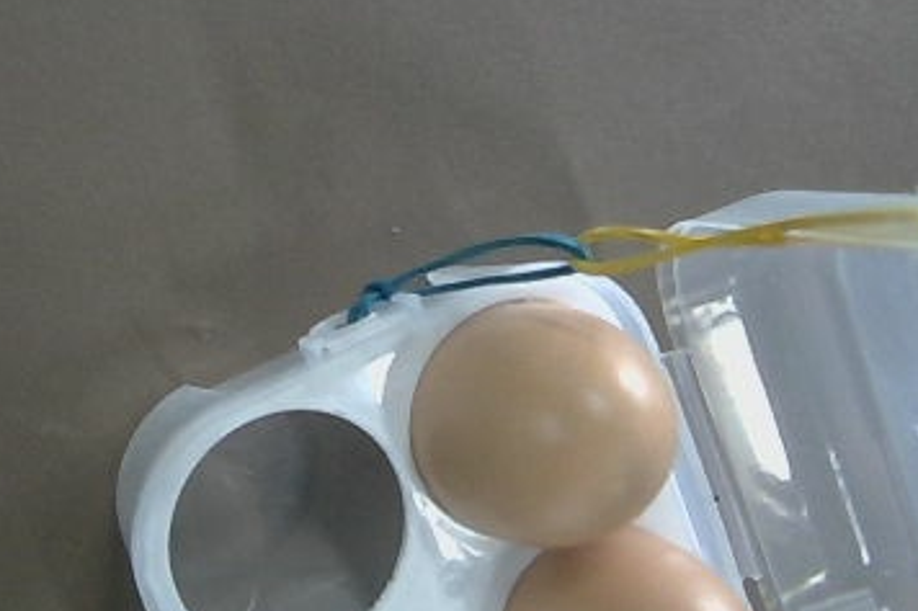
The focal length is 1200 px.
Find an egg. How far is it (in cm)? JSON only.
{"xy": [540, 408], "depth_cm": 20.1}
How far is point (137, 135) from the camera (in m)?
0.228
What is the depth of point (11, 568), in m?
0.222
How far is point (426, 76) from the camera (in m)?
0.249
